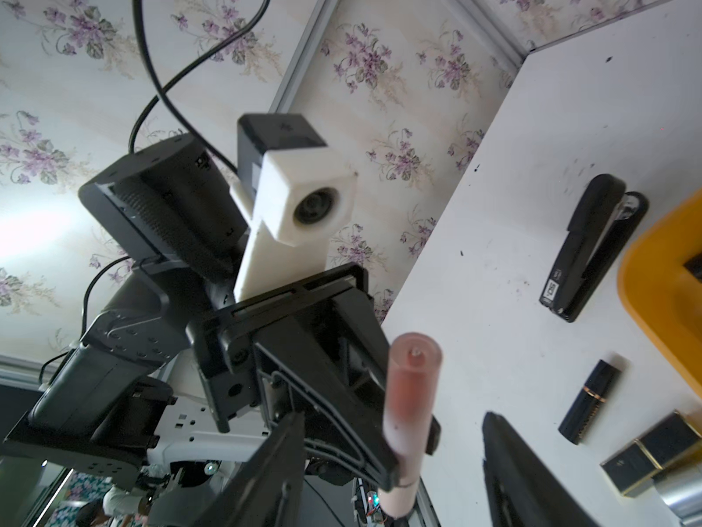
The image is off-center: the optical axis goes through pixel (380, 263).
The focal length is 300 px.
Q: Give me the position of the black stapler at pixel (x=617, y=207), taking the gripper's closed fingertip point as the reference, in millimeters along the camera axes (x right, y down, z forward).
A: 245, -104, 220
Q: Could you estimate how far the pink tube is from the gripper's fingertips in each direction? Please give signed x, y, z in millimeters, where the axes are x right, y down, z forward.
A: 9, -21, 2
